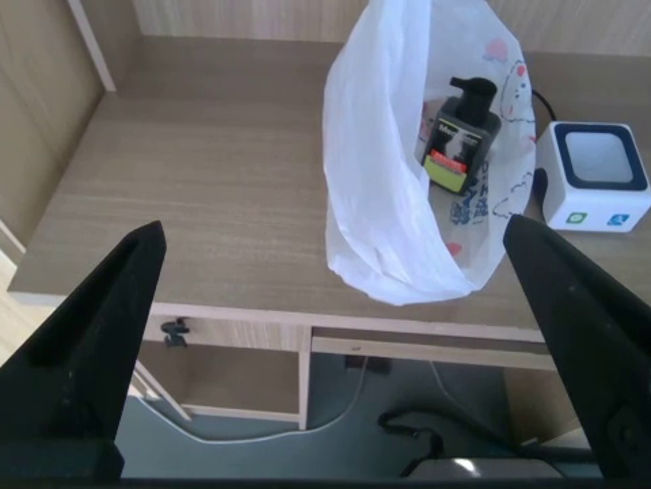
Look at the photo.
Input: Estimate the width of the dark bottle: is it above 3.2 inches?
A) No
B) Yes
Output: A
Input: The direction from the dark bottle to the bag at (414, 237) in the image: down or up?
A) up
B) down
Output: B
